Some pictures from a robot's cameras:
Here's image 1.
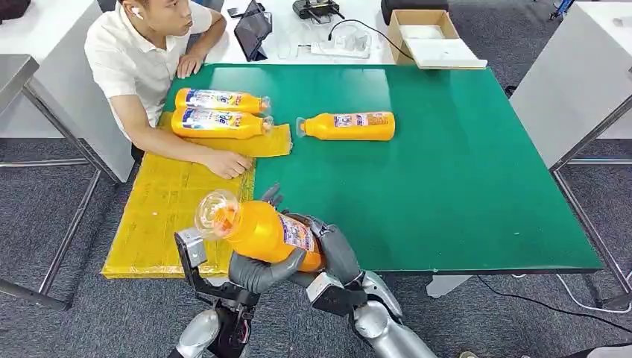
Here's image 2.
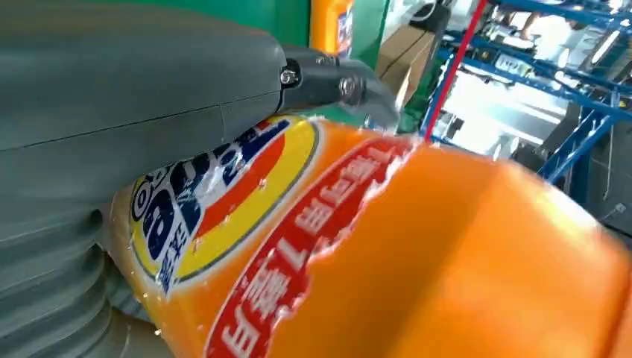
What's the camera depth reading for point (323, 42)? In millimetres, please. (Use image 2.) 535 millimeters.
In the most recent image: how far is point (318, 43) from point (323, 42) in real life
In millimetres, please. 12 millimeters.
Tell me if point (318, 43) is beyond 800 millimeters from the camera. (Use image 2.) No.
